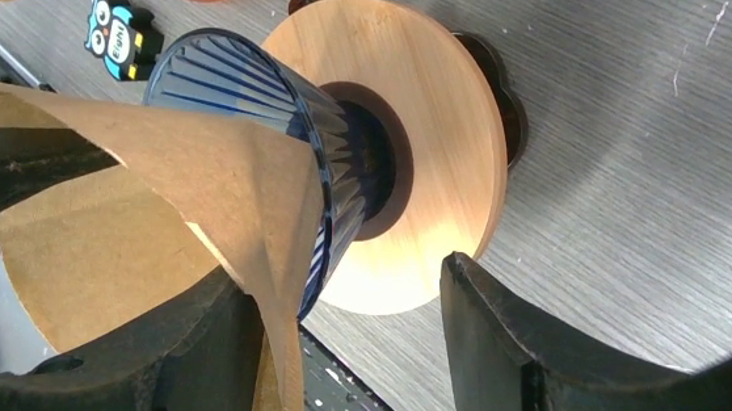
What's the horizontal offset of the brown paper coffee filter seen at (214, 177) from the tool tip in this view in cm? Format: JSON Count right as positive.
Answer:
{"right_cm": -2.9}
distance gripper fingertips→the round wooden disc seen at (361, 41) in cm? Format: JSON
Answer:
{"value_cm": 8.7}
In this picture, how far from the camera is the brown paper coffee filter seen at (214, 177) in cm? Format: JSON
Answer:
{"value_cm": 12.3}
